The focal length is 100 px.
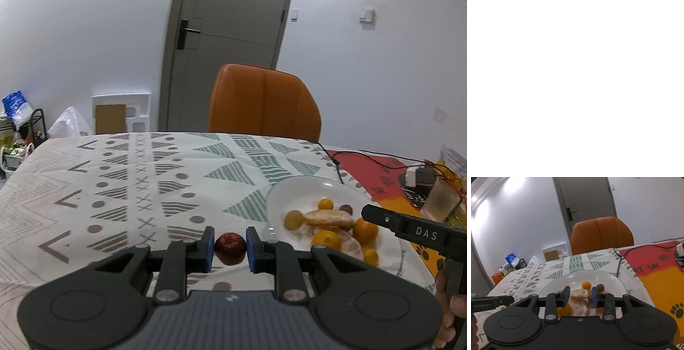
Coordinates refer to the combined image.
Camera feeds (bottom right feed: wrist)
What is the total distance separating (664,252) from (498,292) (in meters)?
0.80

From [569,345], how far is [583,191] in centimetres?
175.0

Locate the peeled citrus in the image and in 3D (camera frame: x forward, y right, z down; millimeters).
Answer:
(579, 294), at (203, -2, 61)

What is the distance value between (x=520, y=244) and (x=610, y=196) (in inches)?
72.39

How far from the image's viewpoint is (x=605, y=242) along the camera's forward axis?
2.402 ft

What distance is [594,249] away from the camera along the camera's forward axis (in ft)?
2.35

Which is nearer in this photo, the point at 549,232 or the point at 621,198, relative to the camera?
the point at 621,198

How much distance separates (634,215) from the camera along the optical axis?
93.5 cm

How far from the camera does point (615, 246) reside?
0.72m

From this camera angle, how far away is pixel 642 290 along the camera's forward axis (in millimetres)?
192

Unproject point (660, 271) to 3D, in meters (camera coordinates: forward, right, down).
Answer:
(0.246, 0.262, 0.022)

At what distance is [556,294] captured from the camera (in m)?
0.10

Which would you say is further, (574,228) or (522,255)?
(522,255)

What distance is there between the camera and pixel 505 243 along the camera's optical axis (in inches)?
63.55

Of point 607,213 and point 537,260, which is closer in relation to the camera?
point 607,213

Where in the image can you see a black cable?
(619, 262)

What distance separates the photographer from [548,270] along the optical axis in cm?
41.9

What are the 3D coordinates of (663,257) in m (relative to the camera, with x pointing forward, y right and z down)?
(0.300, 0.341, -0.027)

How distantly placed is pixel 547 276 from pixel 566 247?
1352 millimetres
